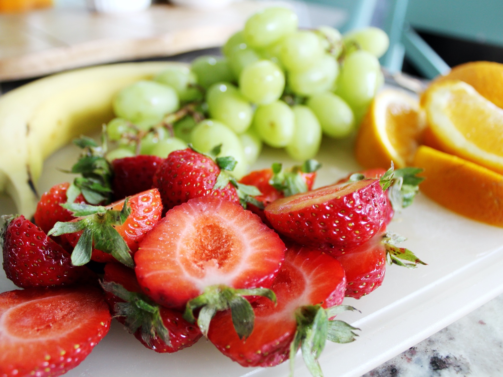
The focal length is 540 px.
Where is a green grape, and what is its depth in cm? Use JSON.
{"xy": [145, 101], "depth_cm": 23.3}
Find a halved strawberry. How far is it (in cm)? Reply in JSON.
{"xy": [208, 256], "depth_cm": 13.8}
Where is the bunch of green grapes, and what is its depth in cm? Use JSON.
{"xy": [256, 94], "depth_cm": 22.4}
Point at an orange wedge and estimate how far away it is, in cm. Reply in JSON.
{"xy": [390, 130], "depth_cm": 23.5}
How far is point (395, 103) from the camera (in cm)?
24.3
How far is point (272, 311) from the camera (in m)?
0.13
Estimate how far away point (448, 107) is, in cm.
22.6
